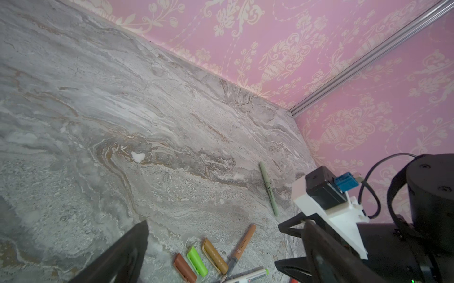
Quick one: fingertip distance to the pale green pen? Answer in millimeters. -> about 359 mm
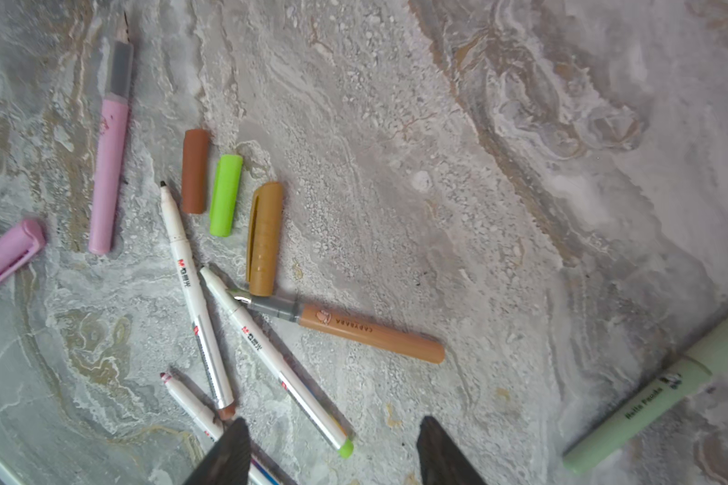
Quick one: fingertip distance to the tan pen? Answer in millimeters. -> about 77 mm
